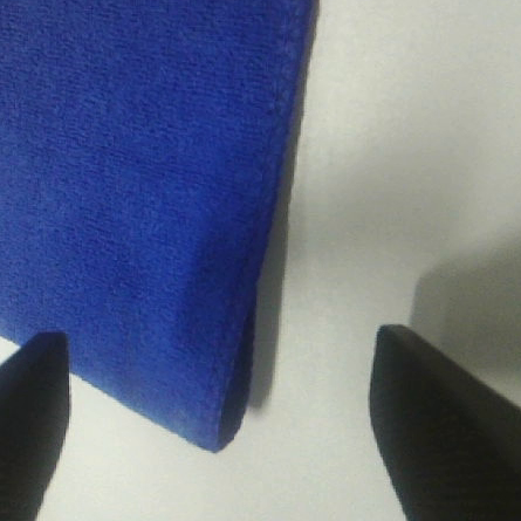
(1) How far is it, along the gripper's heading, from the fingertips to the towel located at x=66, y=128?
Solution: The towel located at x=66, y=128: 5.9 centimeters.
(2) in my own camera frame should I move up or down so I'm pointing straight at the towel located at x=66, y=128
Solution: That's a move up.
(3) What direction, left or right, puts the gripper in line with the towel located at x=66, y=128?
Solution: That's left.
